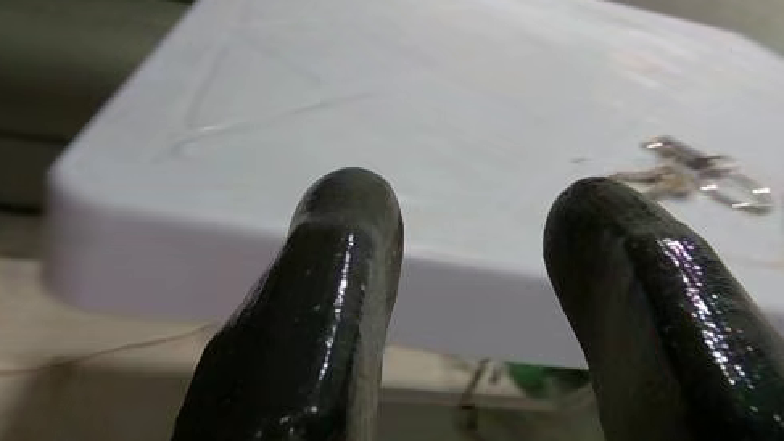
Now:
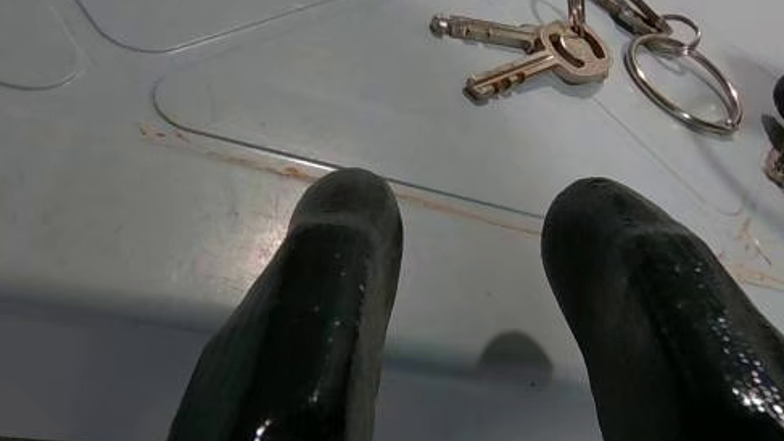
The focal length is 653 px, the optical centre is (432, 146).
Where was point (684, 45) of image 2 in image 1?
[729, 170]
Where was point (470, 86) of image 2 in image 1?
hidden
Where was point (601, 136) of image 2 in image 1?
[703, 217]
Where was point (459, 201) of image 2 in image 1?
hidden
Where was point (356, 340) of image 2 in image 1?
on the gripper
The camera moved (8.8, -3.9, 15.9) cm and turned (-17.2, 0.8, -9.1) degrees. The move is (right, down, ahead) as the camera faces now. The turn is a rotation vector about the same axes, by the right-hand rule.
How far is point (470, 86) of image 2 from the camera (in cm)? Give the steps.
Same point in image 1: hidden, so can't triangulate
Depth ≈ 15.9 cm
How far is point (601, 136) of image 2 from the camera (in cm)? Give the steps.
Same point in image 1: (703, 217)
Lens distortion: small
Without the rotation = (703, 217) rotated by (17.2, -0.8, 9.1) degrees = (694, 62)
Shift in x = 694 - 601 = 93 px
Pixels from centre = 694 - 432 = 262 px
Depth = (focal length * move right - pixels from centre * move ahead) / shift = (653 * 8.8 - 262 * 15.9) / 93 = (5746.4 - 4165.8) / 93 = 1580.6 / 93 = 17.0 cm
